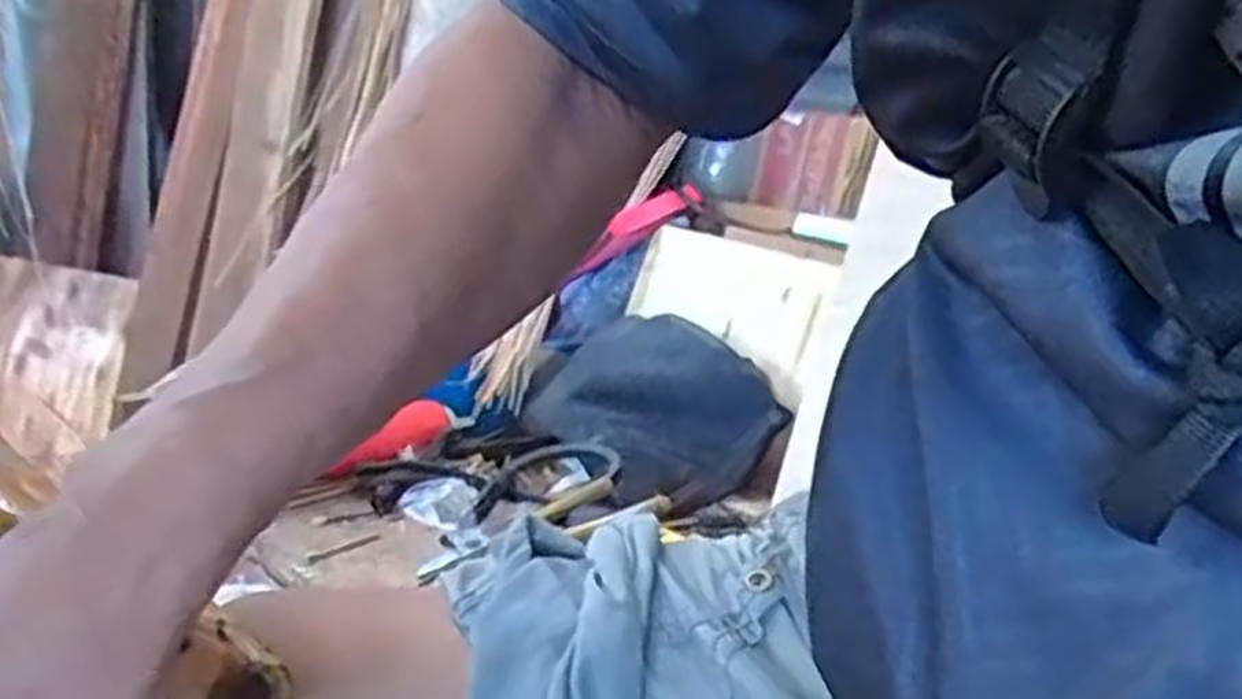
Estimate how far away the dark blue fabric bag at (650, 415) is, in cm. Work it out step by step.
Edges: (580, 345), (745, 482)
Physical span ≈ 19.3 cm
Span in the image = √((745 − 580)² + (482 − 345)²) = 214 px
Focal length ≈ 1010 px
Distance from the camera = focal length × physical span ÷ span in the image = 1010 × 19.3 ÷ 214 = 91.1 cm
